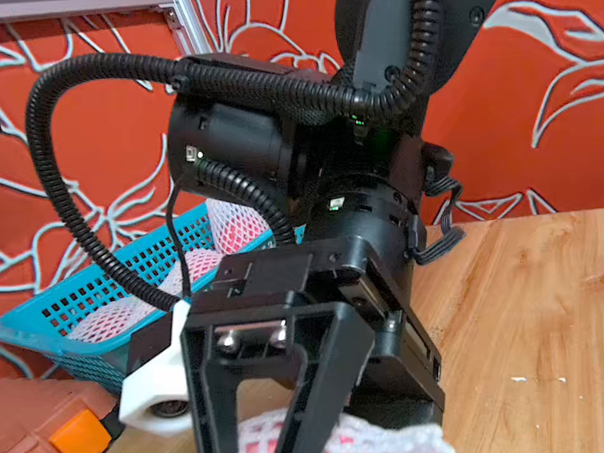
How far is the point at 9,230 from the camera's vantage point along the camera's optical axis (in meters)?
0.61

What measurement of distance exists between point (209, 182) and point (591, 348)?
298 millimetres

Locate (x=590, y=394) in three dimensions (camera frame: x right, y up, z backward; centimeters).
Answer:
(20.4, -11.1, -25.5)

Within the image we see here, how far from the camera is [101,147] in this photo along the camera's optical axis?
699 millimetres

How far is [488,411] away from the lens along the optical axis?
0.930 ft

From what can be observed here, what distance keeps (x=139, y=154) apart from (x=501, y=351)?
0.60 meters

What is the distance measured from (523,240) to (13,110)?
62.4cm

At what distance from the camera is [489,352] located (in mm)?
337

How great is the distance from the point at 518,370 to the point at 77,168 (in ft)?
2.00

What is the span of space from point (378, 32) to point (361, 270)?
97 millimetres

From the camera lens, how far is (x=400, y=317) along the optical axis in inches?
6.07

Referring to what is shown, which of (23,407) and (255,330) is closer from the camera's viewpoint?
(255,330)

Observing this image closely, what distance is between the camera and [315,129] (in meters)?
0.20

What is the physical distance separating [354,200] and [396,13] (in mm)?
73

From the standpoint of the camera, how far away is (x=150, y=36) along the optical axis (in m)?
0.78

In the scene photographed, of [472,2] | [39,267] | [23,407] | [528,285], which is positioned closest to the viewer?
[472,2]

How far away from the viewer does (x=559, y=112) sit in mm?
536

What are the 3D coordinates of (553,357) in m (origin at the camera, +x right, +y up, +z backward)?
(0.201, -0.098, -0.299)

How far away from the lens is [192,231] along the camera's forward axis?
2.337ft

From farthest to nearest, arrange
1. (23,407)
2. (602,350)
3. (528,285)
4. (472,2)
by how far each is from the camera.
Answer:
(23,407), (528,285), (602,350), (472,2)

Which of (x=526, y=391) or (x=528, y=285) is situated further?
(x=528, y=285)

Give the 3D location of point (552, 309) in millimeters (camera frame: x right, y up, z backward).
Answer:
(231, -70, -349)
